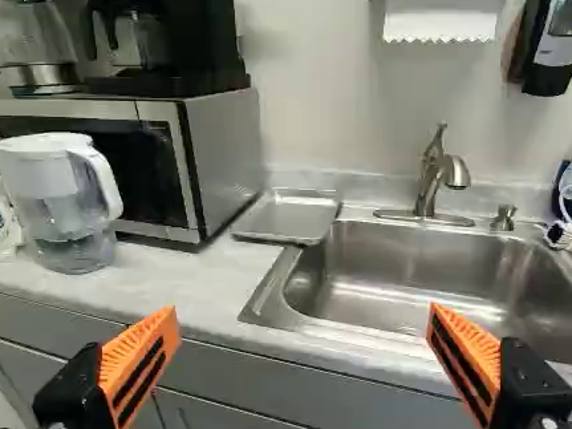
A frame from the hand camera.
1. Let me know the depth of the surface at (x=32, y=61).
Roughly 0.705 m
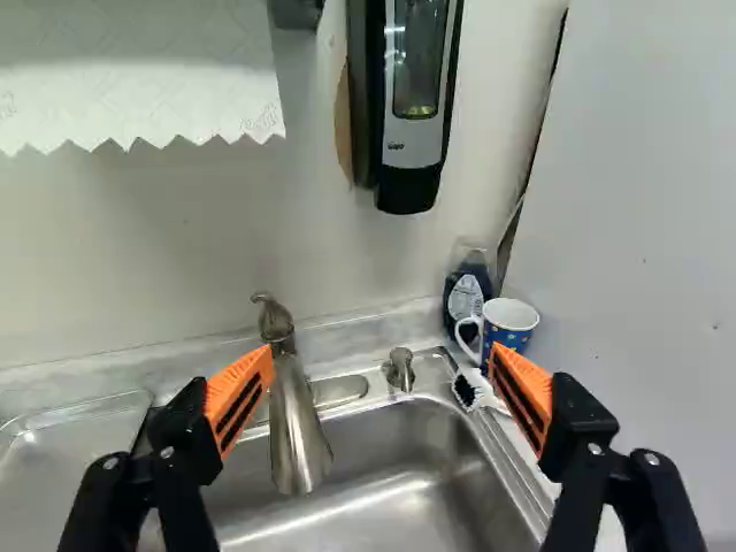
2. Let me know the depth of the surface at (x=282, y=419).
Roughly 0.239 m
